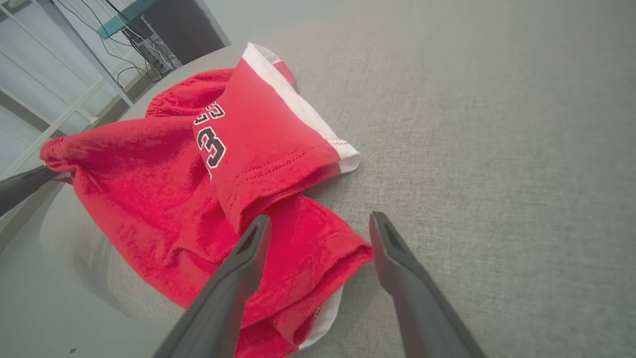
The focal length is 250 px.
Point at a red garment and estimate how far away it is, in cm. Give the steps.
Position in the image: (173, 215)
Edge pixels: (138, 273), (322, 121)
Apparent size = sqrt((322 - 138)^2 + (273 - 121)^2) = 239 px
Real size ≈ 16.0 cm
Distance from the camera = focal length * real size / apparent size = 250 * 16.0 / 239 = 16.7 cm
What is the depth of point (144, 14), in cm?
111.5
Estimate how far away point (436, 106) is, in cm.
15.3
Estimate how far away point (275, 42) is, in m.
0.344
